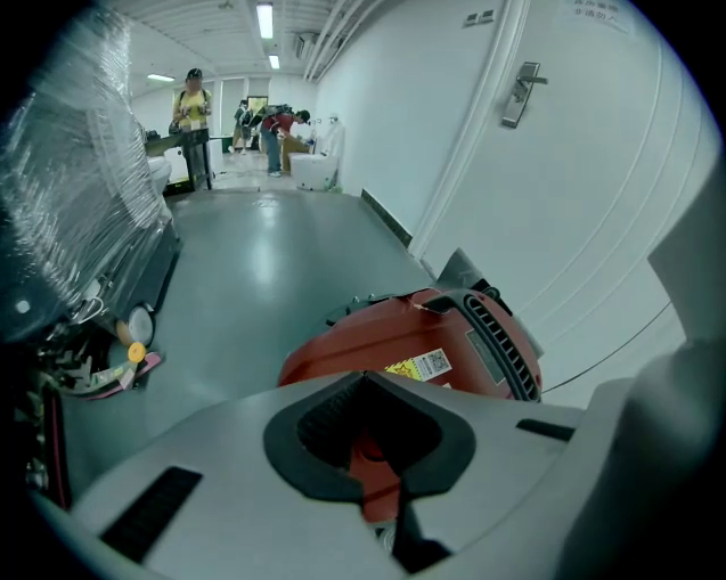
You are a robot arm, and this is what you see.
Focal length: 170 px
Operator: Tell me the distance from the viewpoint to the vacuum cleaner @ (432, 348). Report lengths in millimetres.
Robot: 133
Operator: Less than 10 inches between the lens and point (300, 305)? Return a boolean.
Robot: False
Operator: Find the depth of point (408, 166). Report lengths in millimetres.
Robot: 983
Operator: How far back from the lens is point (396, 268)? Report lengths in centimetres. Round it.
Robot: 94
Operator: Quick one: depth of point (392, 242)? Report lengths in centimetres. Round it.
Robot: 114
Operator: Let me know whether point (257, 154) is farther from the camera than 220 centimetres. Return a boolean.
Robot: True
